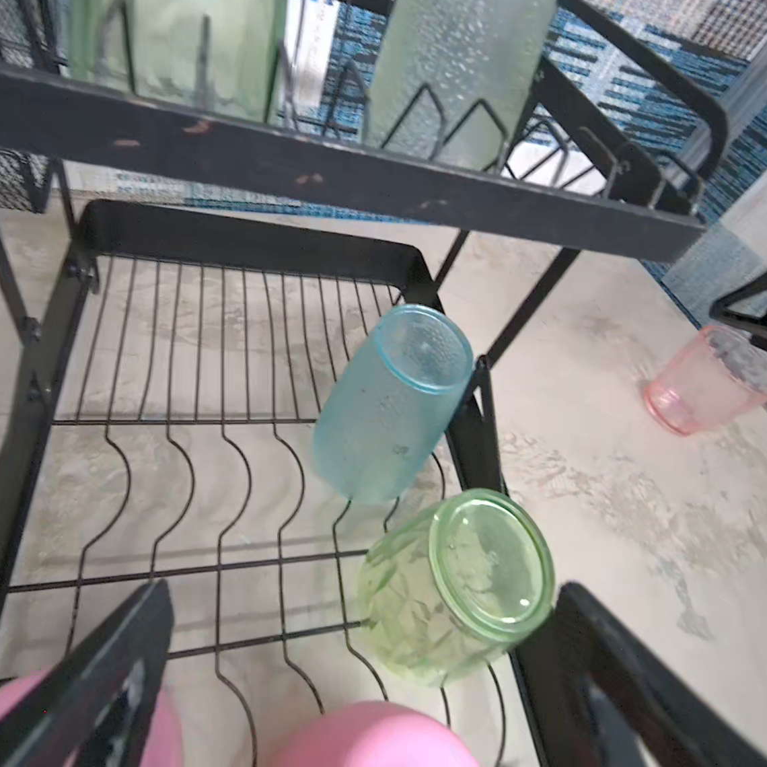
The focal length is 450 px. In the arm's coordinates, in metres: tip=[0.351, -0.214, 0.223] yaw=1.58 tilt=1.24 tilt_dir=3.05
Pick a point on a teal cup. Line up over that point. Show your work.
Teal cup: pixel (389, 408)
Going straight down, the gripper lands at: (247, 727)
Offset right in the image ≈ 0.044 m
Offset up in the image ≈ 0.119 m
Image right, in the arm's axes = (cos(yaw), sin(yaw)) = (cos(1.58), sin(1.58)) = (-0.009, 1.000)
Image up, in the arm's axes = (-sin(yaw), cos(yaw)) = (-1.000, -0.009)
Move = offset right * image right + offset up * image up = 0.044 * (-0.009, 1.000) + 0.119 * (-1.000, -0.009) = (-0.119, 0.043) m
Goal = tip + move = (0.351, -0.214) + (-0.119, 0.043) = (0.232, -0.171) m
Distance to move = sqrt((-0.119)^2 + 0.043^2) = 0.127 m
Lined up already (within 0.02 m)? 0.127 >= 0.02, so no
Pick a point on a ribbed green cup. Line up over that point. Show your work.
Ribbed green cup: pixel (453, 589)
Going straight down, the gripper lands at: (247, 727)
Offset right in the image ≈ 0.073 m
Offset up in the image ≈ 0.037 m
Image right, in the arm's axes = (cos(yaw), sin(yaw)) = (cos(1.58), sin(1.58)) = (-0.009, 1.000)
Image up, in the arm's axes = (-sin(yaw), cos(yaw)) = (-1.000, -0.009)
Move = offset right * image right + offset up * image up = 0.073 * (-0.009, 1.000) + 0.037 * (-1.000, -0.009) = (-0.038, 0.073) m
Goal = tip + move = (0.351, -0.214) + (-0.038, 0.073) = (0.313, -0.141) m
Distance to move = sqrt((-0.038)^2 + 0.073^2) = 0.082 m
Lined up already (within 0.02 m)? 0.082 >= 0.02, so no
